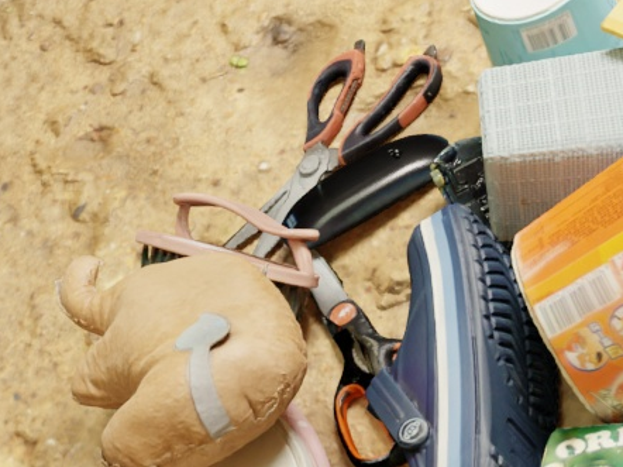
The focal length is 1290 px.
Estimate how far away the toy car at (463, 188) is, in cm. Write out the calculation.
Opposite edges: (479, 137), (490, 228)
Actual size across the view ≈ 6.0 cm
Size in pixels = √((490 - 479)² + (228 - 137)²) = 92 px
Depth = focal length · actual size / size in pixels = 1290 · 6.0 / 92 = 84.1 cm
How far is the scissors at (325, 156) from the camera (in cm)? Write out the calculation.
Opposite edges: (225, 246), (433, 46)
Actual size across the view ≈ 21.2 cm
Size in pixels = √((433 - 225)² + (246 - 46)²) = 289 px
Depth = focal length · actual size / size in pixels = 1290 · 21.2 / 289 = 94.6 cm
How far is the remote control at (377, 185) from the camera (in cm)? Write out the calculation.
Opposite edges: (295, 227), (443, 137)
Actual size across the view ≈ 12.1 cm
Size in pixels = √((443 - 295)² + (227 - 137)²) = 173 px
Depth = focal length · actual size / size in pixels = 1290 · 12.1 / 173 = 90.2 cm
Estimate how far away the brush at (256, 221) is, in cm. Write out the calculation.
Opposite edges: (137, 233), (320, 285)
Actual size across the view ≈ 12.9 cm
Size in pixels = √((320 - 137)² + (285 - 233)²) = 190 px
Depth = focal length · actual size / size in pixels = 1290 · 12.9 / 190 = 87.6 cm
